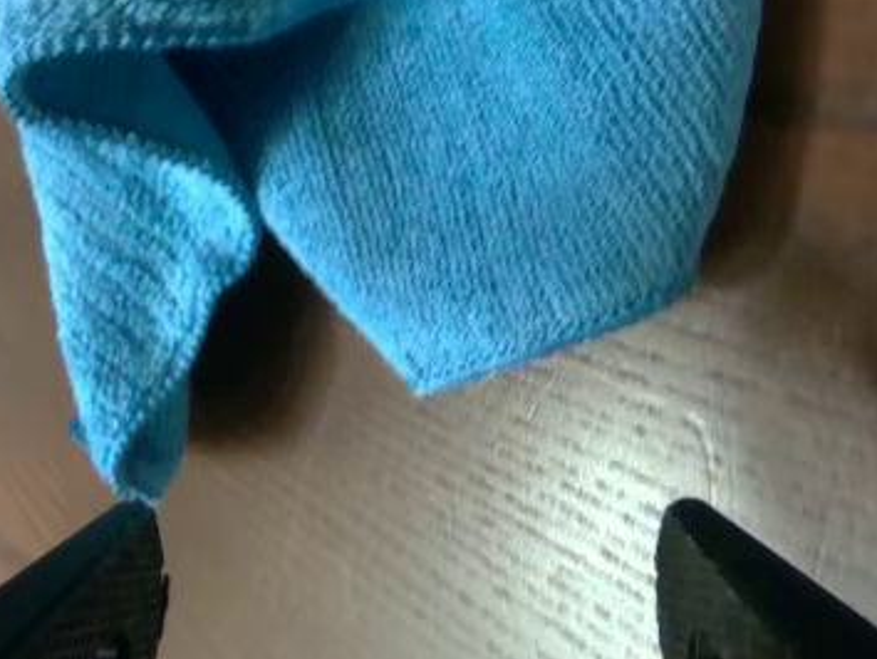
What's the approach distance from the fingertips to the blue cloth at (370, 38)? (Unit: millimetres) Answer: Approx. 78 millimetres
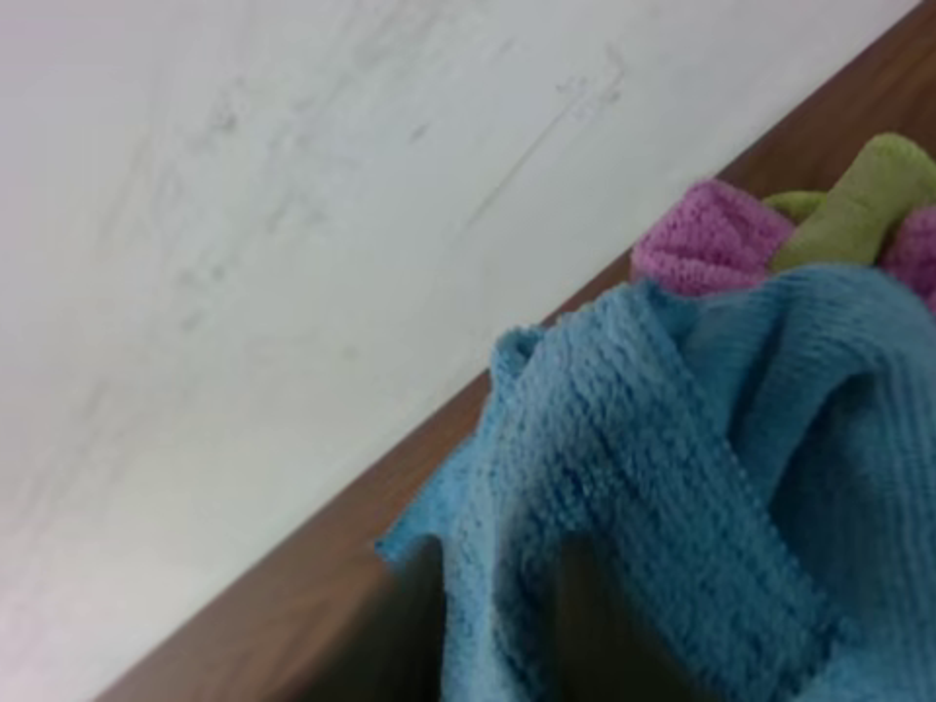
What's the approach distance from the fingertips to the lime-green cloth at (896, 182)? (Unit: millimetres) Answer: Approx. 113 millimetres
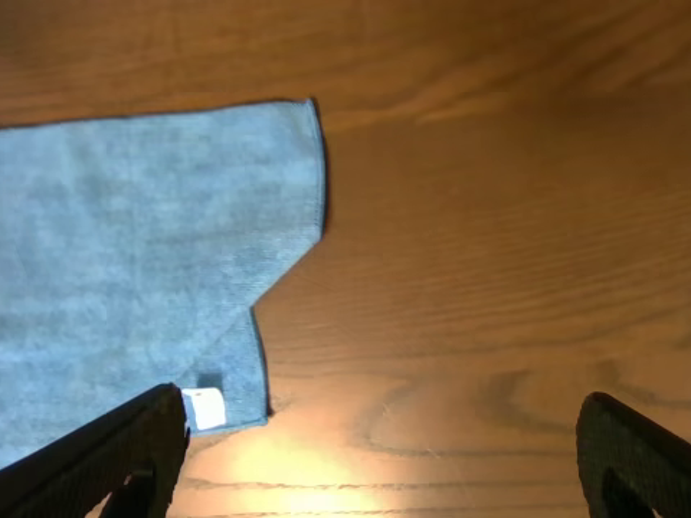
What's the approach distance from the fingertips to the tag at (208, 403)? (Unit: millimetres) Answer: Approx. 189 millimetres
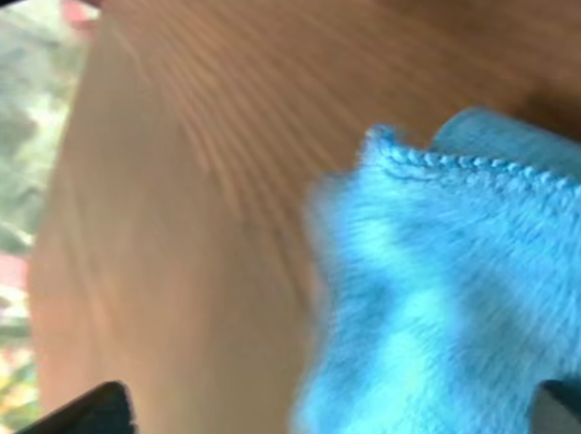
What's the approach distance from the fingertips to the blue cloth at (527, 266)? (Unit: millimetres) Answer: Approx. 31 millimetres
